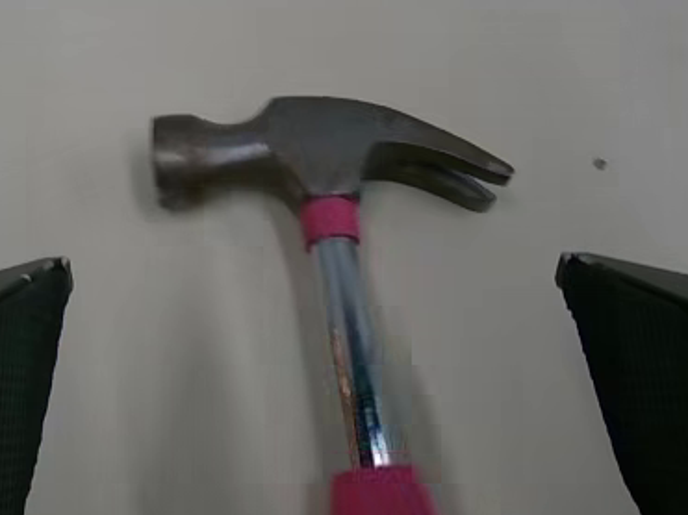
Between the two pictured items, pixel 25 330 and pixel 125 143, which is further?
pixel 125 143

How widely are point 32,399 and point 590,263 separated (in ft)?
0.24

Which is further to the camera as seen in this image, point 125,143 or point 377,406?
point 125,143

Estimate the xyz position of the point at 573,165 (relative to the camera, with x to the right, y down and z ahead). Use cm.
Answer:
(5.3, -2.2, 17.5)

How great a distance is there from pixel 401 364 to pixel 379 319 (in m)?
0.01

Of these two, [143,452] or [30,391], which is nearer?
[30,391]

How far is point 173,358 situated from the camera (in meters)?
0.15

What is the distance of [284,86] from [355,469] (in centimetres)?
9.5

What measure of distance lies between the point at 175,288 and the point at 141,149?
38 millimetres

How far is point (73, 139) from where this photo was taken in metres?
0.17

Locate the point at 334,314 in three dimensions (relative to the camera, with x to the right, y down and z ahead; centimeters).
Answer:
(-0.2, 1.2, 15.5)

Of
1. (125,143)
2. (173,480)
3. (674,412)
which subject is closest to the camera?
(674,412)

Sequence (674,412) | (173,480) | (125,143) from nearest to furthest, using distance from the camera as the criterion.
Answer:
1. (674,412)
2. (173,480)
3. (125,143)

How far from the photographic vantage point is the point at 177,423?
146 millimetres

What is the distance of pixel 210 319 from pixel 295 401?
1.00 inches

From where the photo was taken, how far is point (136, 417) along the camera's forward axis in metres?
0.15

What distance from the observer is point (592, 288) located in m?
0.10

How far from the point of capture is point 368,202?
16.9cm

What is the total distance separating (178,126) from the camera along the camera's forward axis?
0.551 ft

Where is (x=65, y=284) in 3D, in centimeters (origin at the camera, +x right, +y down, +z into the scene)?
(-3.9, 0.4, 10.0)

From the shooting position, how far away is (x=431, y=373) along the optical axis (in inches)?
5.99

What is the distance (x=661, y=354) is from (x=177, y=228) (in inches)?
4.36

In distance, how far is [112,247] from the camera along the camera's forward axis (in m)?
0.16
